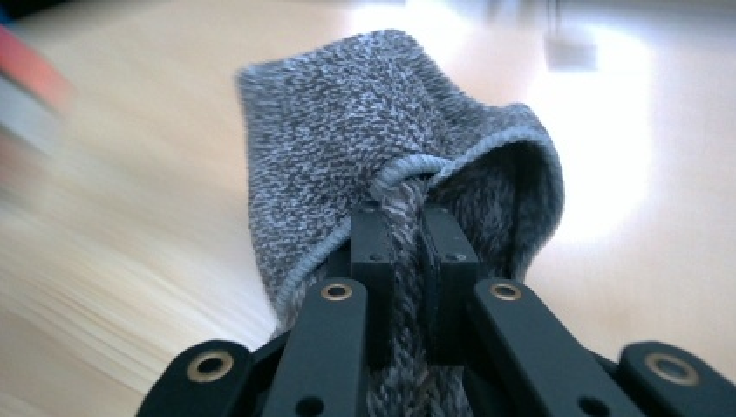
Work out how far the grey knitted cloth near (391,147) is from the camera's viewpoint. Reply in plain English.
10.0 centimetres or so.
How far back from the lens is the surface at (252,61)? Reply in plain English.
About 35.8 centimetres from the camera.
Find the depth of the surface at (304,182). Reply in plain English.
It's about 11.4 centimetres away.
